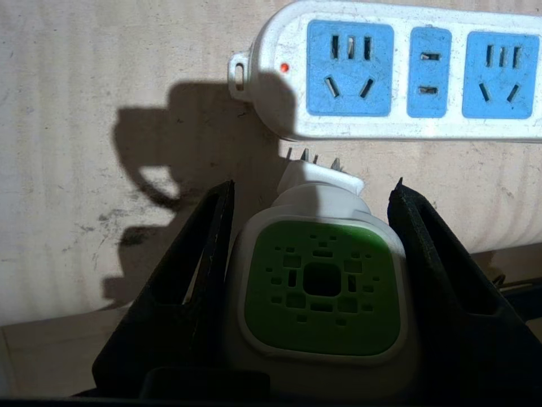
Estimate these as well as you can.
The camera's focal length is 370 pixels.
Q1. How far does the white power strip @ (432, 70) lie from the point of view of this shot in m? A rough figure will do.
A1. 0.16 m.

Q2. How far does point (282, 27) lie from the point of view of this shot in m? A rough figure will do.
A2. 0.15 m.

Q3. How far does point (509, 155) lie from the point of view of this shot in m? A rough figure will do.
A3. 0.21 m.

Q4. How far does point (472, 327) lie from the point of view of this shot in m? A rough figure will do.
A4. 0.07 m.

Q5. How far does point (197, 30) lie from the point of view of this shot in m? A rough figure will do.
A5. 0.18 m.

